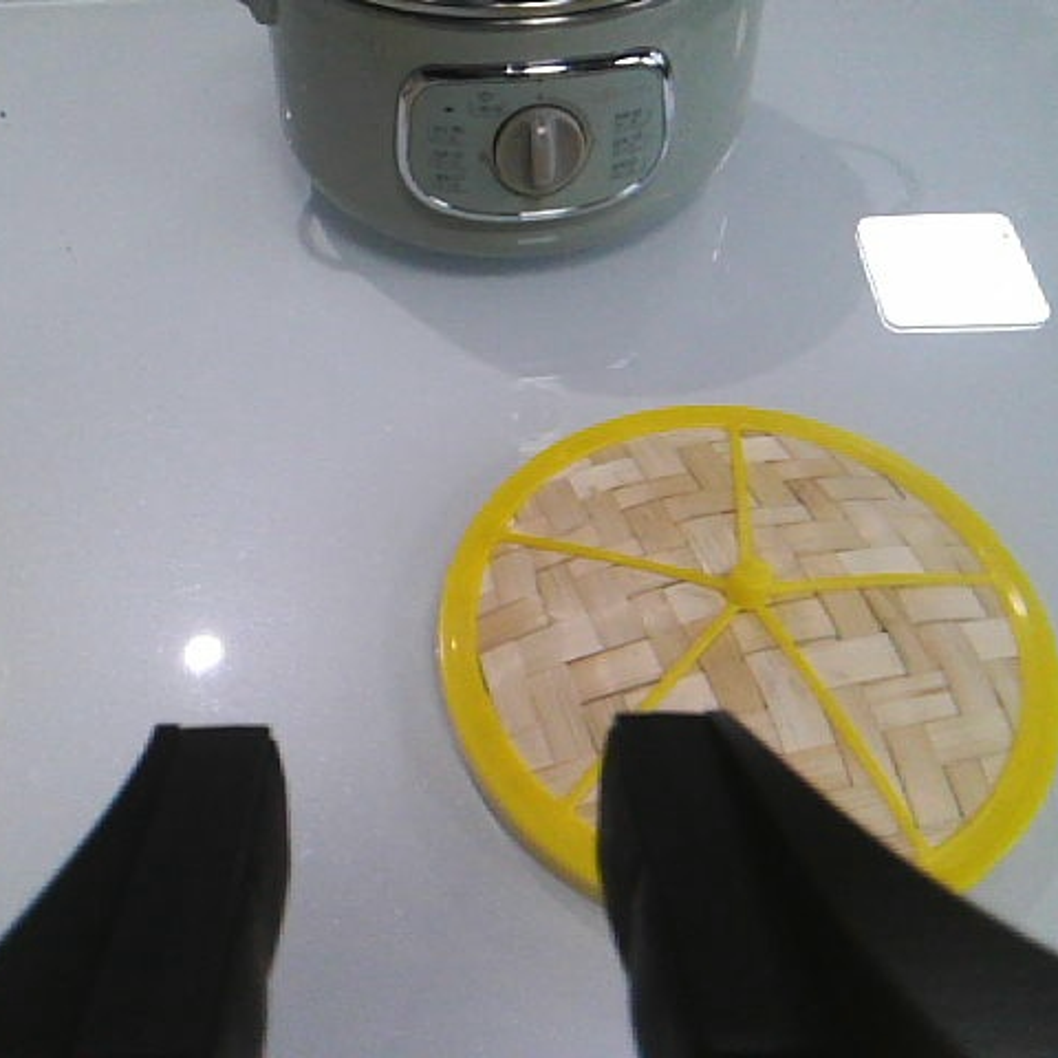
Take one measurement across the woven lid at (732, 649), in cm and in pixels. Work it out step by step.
Actual size ≈ 22.1 cm
Edge pixels: (439, 653), (1056, 646)
Apparent size = sqrt((1056 - 439)^2 + (653 - 646)^2) = 617 px
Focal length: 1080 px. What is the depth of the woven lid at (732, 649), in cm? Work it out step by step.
Depth = focal length * actual size / apparent size = 1080 * 22.1 / 617 = 38.7 cm
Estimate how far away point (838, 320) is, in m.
0.523
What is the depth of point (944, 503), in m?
0.429
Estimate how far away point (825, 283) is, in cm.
53.8
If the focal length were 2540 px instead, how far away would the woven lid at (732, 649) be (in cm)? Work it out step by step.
Depth = focal length * actual size / apparent size = 2540 * 22.1 / 617 = 91.0 cm
